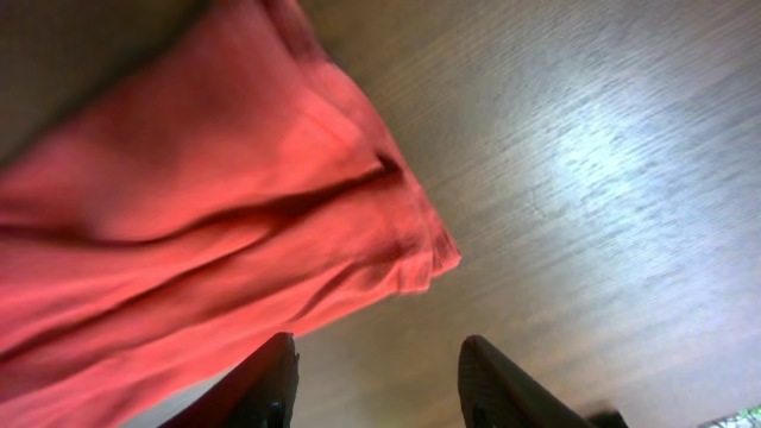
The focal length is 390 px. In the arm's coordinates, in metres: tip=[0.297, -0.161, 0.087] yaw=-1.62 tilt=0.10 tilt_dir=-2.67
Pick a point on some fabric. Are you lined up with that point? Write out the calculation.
Fabric: at (218, 214)
Spot straight below the gripper: (367, 190)
Error right in the image: about -0.068 m
Error up in the image: about -0.009 m
Image right, in the arm's axes = (cos(yaw), sin(yaw)) = (cos(-1.62), sin(-1.62)) = (-0.049, -0.999)
Image up, in the arm's axes = (-sin(yaw), cos(yaw)) = (0.999, -0.049)
Move = error right * image right + error up * image up = -0.068 * (-0.049, -0.999) + (-0.009) * (0.999, -0.049) = (-0.006, 0.068) m
New position = tip + move = (0.297, -0.161) + (-0.006, 0.068) = (0.291, -0.093) m
Length of the move = sqrt((-0.006)^2 + 0.068^2) = 0.068 m
Lined up (within 0.02 m)? 0.068 >= 0.02, so no
